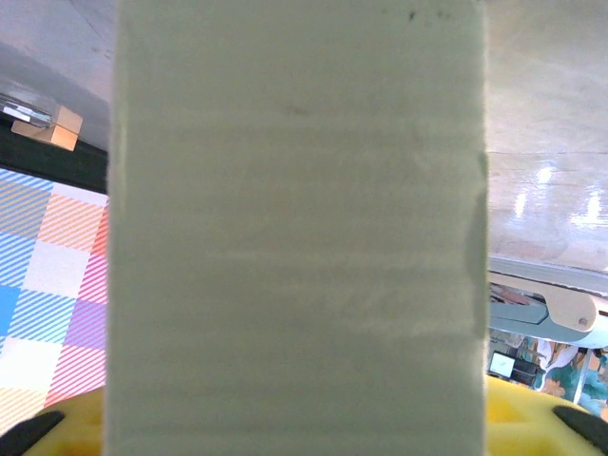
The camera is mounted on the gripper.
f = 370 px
Q1. Distance from the surface at [32, 370] to the surface at [506, 154]?
A1. Looks like 32.4 inches.

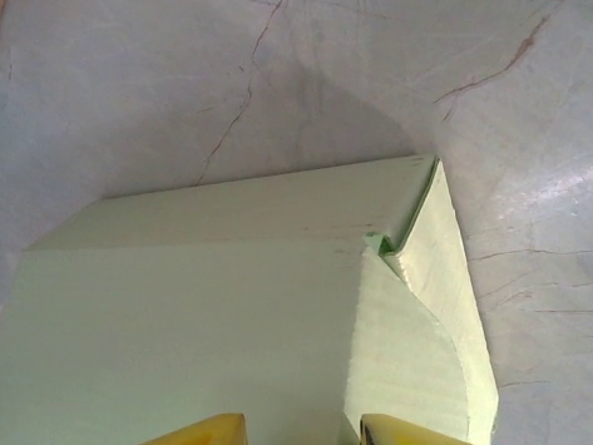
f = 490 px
Q2. Distance from the surface at [579, 426] to the surface at [385, 11]?
A2. Looks like 6.2 inches.

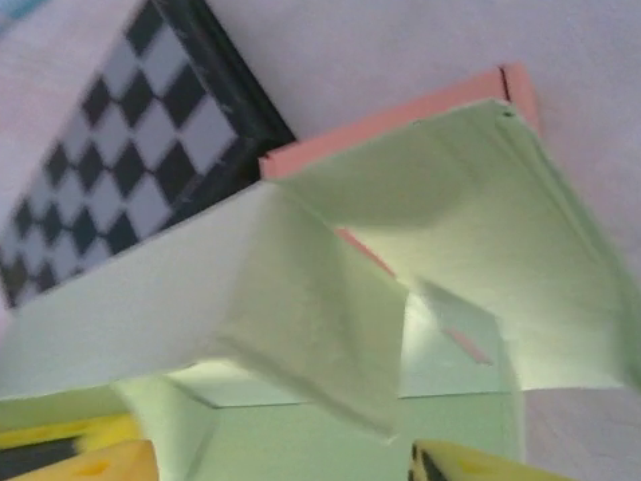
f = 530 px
Q3. Distance from the surface at [154, 6] to the surface at [530, 38]?
A3. Looks like 10.8 inches.

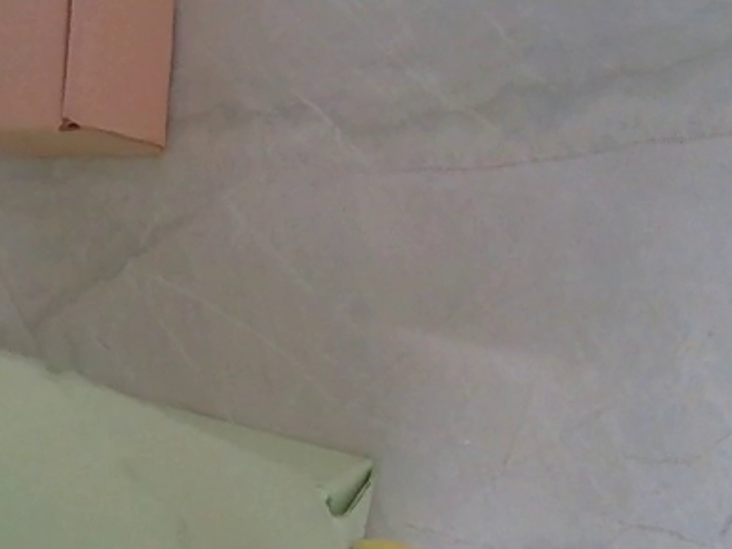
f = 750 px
Q4. Distance from the surface at [145, 221] to the surface at [299, 166]?
A4. Looks like 1.9 inches.

